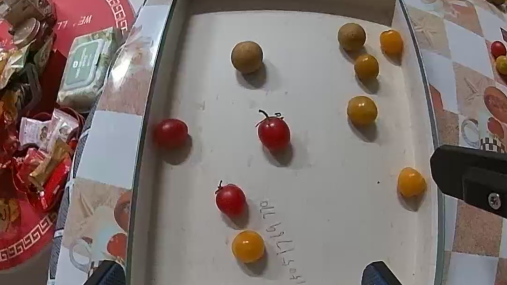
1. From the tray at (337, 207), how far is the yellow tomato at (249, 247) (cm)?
7.0 cm.
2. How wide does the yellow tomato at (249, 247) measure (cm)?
2.1 cm.
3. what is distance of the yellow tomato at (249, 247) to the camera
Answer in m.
0.182 m.
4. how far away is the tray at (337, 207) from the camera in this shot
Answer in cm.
19.9 cm.
